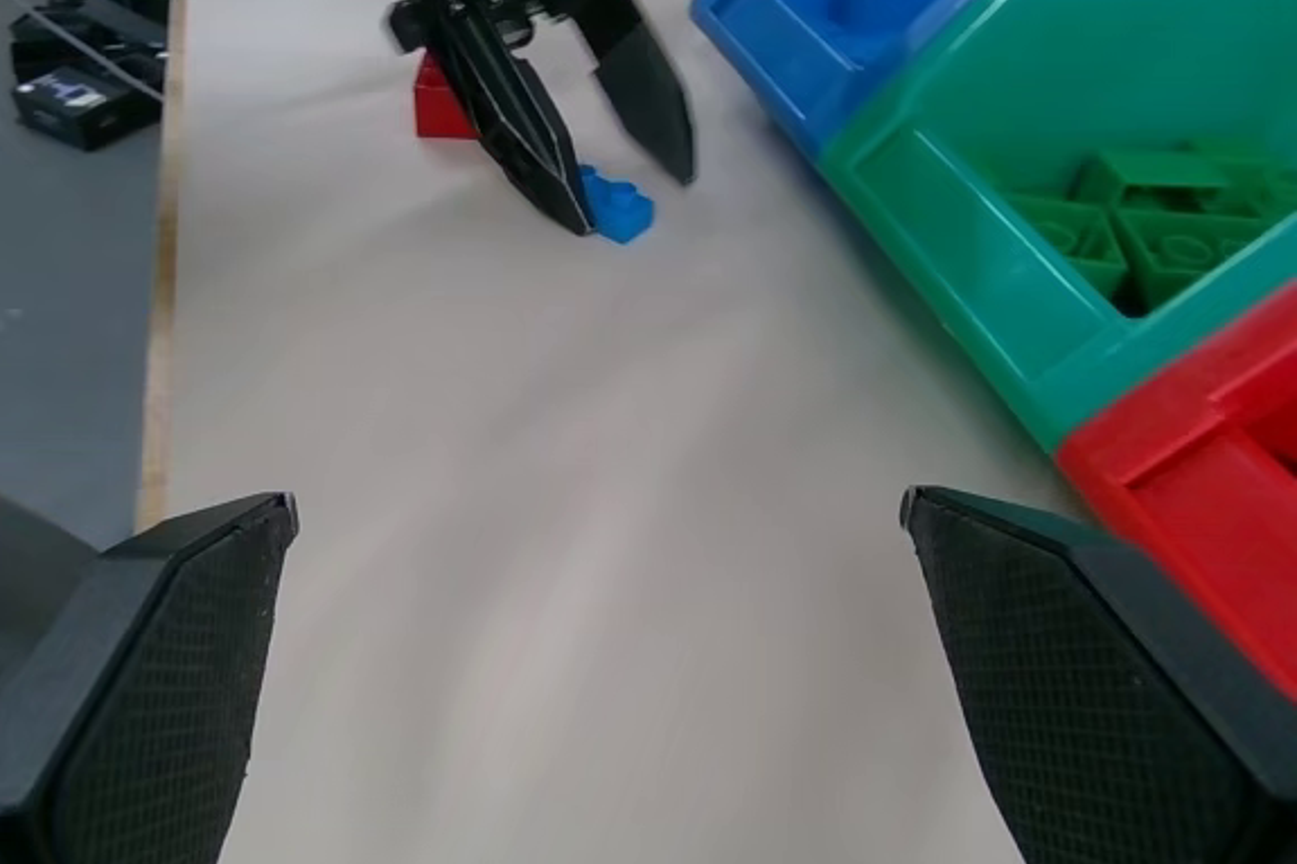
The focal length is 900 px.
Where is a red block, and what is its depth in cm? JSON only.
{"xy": [1185, 465], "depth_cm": 16.6}
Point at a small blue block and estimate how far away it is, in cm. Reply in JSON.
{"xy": [623, 210], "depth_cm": 26.7}
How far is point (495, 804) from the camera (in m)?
0.154
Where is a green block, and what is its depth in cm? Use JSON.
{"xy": [1079, 228], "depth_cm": 24.5}
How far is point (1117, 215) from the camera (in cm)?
24.3
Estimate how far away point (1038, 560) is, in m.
0.077
